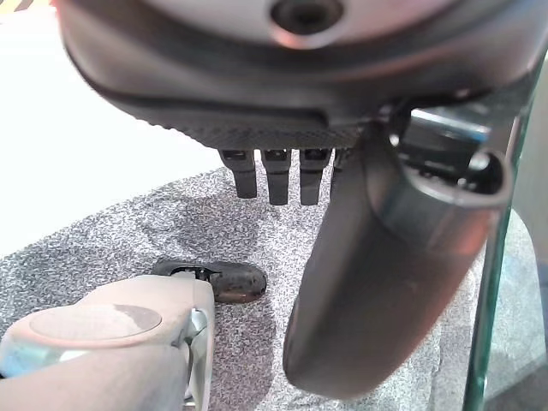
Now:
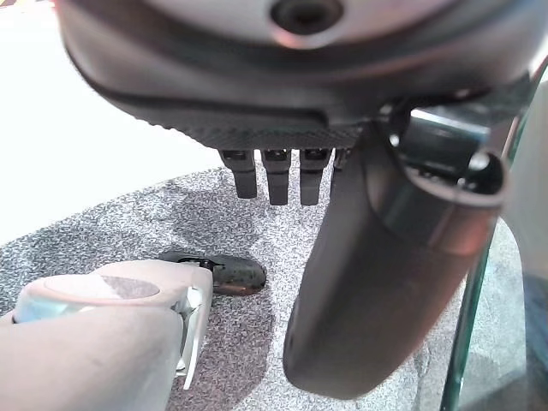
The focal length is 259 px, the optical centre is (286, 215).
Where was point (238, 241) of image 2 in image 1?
[235, 246]
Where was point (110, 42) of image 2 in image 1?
on the gripper
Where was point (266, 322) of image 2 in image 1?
[269, 329]
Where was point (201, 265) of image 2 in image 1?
[197, 274]
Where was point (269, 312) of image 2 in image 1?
[271, 318]
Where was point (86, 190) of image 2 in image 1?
[73, 202]
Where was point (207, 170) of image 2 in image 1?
[200, 174]
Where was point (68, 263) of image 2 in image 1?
[59, 279]
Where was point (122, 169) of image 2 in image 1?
[110, 179]
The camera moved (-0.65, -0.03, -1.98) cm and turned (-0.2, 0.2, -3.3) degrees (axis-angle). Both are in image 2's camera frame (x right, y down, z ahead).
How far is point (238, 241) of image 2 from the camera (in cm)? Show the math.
Match in image 1: (235, 246)
Lens distortion: small
With the camera's turn undone = (235, 246) rotated by (0.2, -0.2, 3.3) degrees = (232, 242)
Disparity in x = 232 - 238 = -6 px, too small to triangulate
Depth: about 49.7 cm
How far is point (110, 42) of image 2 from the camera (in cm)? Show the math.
Match in image 1: it moves with the camera, so can't triangulate
Depth: about 5.2 cm
